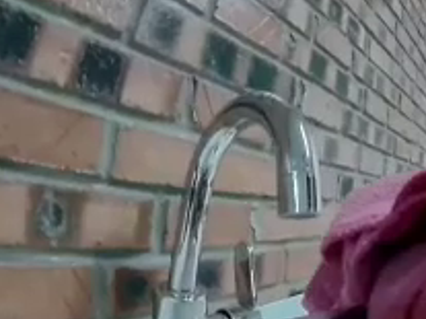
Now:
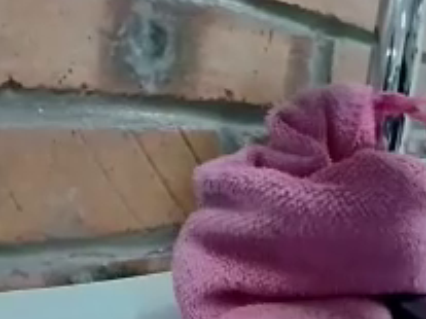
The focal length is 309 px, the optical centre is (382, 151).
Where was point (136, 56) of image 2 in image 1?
[46, 225]
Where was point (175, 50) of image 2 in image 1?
[68, 220]
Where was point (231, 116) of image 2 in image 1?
[101, 256]
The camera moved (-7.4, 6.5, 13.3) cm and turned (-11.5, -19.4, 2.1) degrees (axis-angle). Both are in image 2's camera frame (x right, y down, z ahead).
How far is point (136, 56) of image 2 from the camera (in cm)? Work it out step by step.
In image 1: (46, 225)
Lens distortion: too large to triangulate
Depth ≈ 11.4 cm
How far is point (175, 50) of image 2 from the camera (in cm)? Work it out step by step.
In image 1: (68, 220)
Lens distortion: too large to triangulate
Depth ≈ 12.7 cm
